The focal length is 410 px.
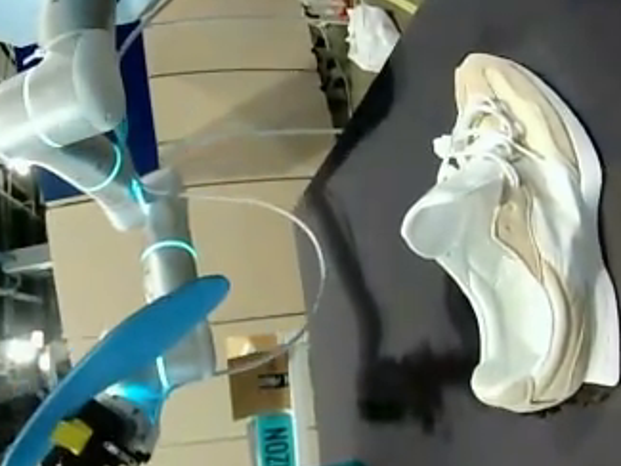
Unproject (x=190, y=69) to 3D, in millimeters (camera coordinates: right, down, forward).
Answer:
(-695, -1085, 2389)

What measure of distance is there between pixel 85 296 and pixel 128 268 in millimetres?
313

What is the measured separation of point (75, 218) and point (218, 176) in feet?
2.83

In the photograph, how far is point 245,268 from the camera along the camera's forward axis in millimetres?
2316

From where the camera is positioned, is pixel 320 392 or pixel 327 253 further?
pixel 320 392

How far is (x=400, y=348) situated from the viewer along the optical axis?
602 millimetres

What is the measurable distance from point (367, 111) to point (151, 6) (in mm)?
406

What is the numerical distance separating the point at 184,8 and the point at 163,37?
0.946 feet

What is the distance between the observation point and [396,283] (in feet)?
2.01

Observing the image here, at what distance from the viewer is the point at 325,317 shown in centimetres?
95.7

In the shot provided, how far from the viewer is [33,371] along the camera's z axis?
19.468 feet

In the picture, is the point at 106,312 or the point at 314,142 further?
the point at 314,142

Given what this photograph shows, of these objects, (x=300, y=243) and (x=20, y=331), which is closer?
(x=300, y=243)

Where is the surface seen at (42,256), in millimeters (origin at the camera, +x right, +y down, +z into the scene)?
(-4782, 233, 6182)

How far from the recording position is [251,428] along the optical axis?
160.0cm

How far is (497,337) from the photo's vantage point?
28.4cm

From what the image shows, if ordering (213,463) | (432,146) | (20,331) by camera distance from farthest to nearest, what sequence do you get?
(20,331), (213,463), (432,146)

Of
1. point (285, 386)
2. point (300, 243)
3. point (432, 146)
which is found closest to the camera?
point (432, 146)

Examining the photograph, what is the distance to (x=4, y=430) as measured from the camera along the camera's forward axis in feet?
16.56

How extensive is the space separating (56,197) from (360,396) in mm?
1876

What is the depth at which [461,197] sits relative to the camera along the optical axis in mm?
228

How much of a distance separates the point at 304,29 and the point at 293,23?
0.288 ft

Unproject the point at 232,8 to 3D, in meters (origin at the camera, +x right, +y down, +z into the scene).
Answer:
(-0.423, -1.601, 2.496)
